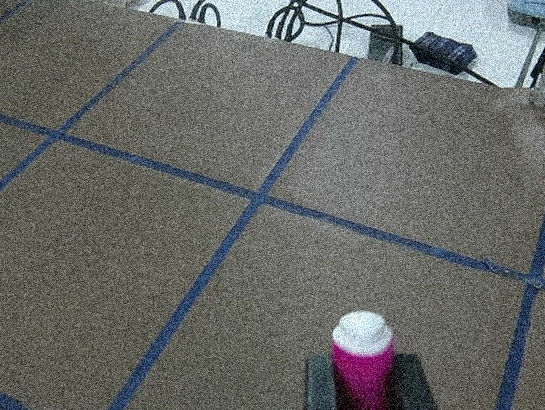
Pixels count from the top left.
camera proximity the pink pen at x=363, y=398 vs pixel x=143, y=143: pink pen at x=363, y=398
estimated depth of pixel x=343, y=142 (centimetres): 56.7
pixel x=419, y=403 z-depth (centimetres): 12.9
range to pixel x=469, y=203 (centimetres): 50.0
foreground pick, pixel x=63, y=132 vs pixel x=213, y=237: pixel x=213, y=237
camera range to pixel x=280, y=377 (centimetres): 41.4
